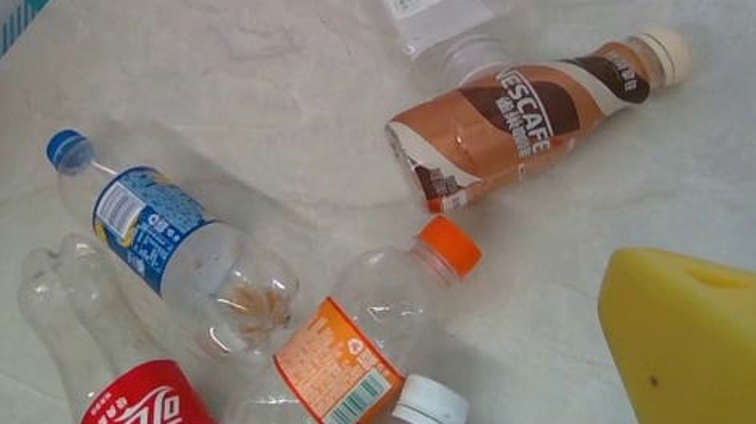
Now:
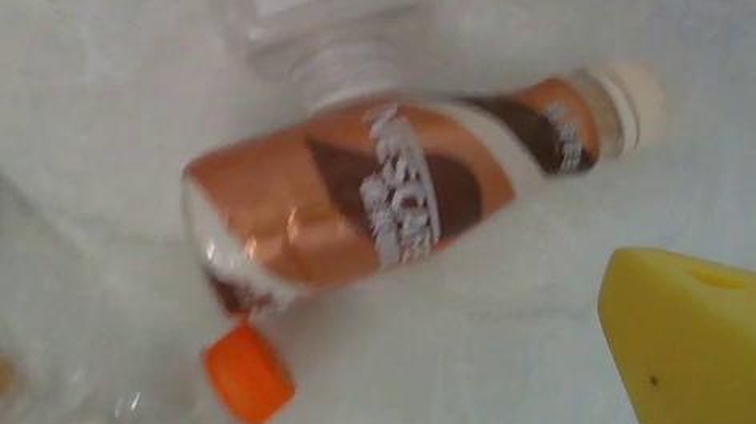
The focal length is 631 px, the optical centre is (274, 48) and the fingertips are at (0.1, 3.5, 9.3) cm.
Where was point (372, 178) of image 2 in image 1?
[502, 97]
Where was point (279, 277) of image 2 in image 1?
[458, 168]
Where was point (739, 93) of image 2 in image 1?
[747, 43]
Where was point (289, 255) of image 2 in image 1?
[461, 150]
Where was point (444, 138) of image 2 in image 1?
[543, 74]
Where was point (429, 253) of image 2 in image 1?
[550, 149]
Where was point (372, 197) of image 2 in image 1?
[504, 106]
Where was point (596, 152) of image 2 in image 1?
[647, 77]
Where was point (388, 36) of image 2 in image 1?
[497, 37]
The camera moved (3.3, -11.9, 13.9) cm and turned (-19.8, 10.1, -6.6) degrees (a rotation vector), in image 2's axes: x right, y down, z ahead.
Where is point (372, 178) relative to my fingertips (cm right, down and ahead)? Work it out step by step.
Match in image 1: (502, 97)
Lens distortion: small
With the camera's turn undone = (502, 97) rotated by (19.8, -10.1, 6.6) degrees = (392, -103)
Disparity in y = -103 - 178 = -281 px
Pixels from centre = -103 - 48 = -151 px
Depth = (focal length · move down - pixels from centre · move ahead) / disparity = (631 · (-11.9) - (-151) · 13.9) / (-281) = (-7508.9 - (-2098.9)) / (-281) = -5410 / (-281) = 19.3 cm
Right of the camera = (x - centre x) · depth / focal length = (372 - 274) · 19.3 / 631 = 3.0 cm
Down from the camera = (y - centre y) · depth / focal length = (178 - 48) · 19.3 / 631 = 4.0 cm
Offset = (right, down, depth) - fingertips = (3.0, 4.0, 19.3) - (0.1, 3.5, 9.3) = (2.9, 0.5, 10.0) cm
Between the fingers? no
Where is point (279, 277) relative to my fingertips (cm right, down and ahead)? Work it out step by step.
Match in image 1: (458, 168)
Lens distortion: small
With the camera's turn undone = (458, 168) rotated by (19.8, -10.1, 6.6) degrees = (338, -39)
Disparity in y = -39 - 277 = -316 px
Pixels from centre = -39 - 48 = -87 px
Depth = (focal length · move down - pixels from centre · move ahead) / disparity = (631 · (-11.9) - (-87) · 13.9) / (-316) = (-7508.9 - (-1209.3)) / (-316) = -6299.6 / (-316) = 19.9 cm
Right of the camera = (x - centre x) · depth / focal length = (279 - 274) · 19.9 / 631 = 0.2 cm
Down from the camera = (y - centre y) · depth / focal length = (277 - 48) · 19.9 / 631 = 7.2 cm
Offset = (right, down, depth) - fingertips = (0.2, 7.2, 19.9) - (0.1, 3.5, 9.3) = (0.1, 3.7, 10.6) cm
Between the fingers? no
